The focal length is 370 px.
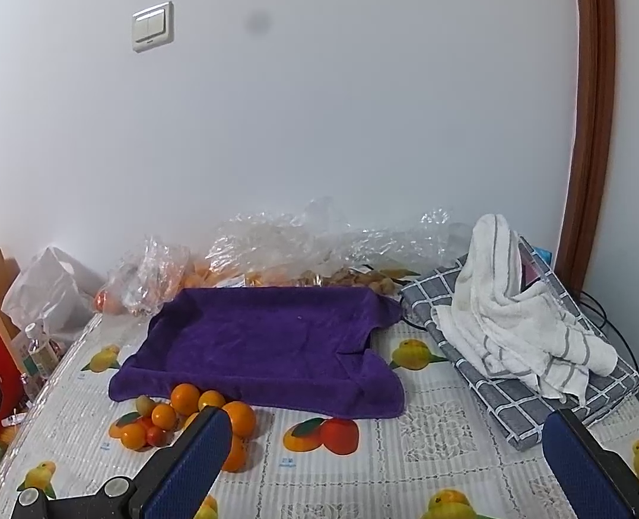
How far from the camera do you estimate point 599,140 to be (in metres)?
0.48

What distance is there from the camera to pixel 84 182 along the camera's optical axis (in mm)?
680

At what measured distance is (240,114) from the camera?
0.60m

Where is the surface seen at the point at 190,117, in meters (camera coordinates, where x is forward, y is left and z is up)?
(0.609, 0.243, 0.263)

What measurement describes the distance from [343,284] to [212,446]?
503 mm

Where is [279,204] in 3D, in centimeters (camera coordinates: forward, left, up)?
(66.1, 7.4, 10.0)

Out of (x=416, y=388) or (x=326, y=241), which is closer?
(x=416, y=388)

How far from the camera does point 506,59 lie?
0.50m

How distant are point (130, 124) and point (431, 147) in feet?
1.88

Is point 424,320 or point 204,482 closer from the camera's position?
point 204,482

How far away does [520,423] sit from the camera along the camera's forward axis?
11.82 inches

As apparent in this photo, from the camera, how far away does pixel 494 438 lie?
318 millimetres

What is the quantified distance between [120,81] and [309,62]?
1.245 ft

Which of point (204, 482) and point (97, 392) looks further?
point (97, 392)

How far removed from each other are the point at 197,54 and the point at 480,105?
1.646ft

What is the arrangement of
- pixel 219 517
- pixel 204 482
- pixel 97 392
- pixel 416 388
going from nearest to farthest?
1. pixel 204 482
2. pixel 219 517
3. pixel 416 388
4. pixel 97 392

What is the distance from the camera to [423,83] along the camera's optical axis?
0.54 metres

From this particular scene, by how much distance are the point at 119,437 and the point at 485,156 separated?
2.320ft

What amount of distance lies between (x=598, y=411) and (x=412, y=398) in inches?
9.18

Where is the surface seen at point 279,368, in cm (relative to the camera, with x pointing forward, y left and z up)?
(46.0, 5.4, -14.0)

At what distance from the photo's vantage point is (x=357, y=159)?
0.61 meters

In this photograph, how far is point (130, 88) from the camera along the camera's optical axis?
1.940 ft

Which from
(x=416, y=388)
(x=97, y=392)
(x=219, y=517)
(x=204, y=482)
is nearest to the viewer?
(x=204, y=482)
